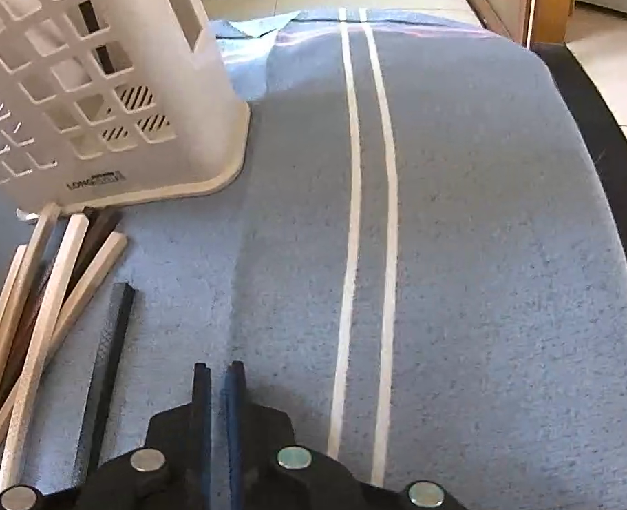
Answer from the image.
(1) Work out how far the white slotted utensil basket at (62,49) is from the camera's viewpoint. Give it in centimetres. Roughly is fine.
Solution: The camera is 11cm from the white slotted utensil basket at (62,49).
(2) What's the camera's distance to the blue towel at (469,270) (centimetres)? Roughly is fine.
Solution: The blue towel at (469,270) sits about 13cm away.
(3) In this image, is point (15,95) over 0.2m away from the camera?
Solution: no
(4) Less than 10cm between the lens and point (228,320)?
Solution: no
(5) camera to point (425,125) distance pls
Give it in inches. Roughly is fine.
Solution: The depth is 6in.
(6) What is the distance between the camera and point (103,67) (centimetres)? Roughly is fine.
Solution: 12cm, roughly.
